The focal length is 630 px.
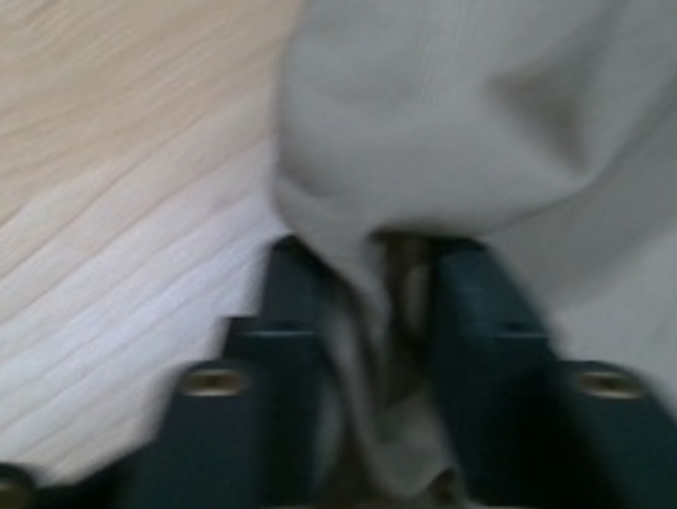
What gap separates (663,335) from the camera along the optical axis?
10.2 centimetres

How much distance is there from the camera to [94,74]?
142mm

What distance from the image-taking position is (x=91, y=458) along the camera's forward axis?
0.362ft

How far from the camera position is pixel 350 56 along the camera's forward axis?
127mm

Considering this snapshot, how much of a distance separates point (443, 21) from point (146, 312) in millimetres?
86

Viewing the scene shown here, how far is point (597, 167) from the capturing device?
4.53 inches

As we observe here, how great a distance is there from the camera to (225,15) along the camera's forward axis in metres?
0.149

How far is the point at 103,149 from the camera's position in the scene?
0.441 ft

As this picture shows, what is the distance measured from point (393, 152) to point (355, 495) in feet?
0.183

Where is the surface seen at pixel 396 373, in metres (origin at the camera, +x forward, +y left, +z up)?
(0.099, -0.009, -0.018)

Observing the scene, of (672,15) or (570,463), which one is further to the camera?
(672,15)

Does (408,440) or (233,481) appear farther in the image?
(408,440)

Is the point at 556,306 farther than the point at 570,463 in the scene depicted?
Yes

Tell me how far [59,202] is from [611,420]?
0.365ft

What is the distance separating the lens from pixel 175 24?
0.486ft

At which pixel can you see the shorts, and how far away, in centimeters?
[597,74], 12.7 centimeters

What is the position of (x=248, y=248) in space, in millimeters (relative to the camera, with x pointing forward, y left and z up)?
(126, 18, 1)

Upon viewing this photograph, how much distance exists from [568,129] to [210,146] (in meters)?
0.073
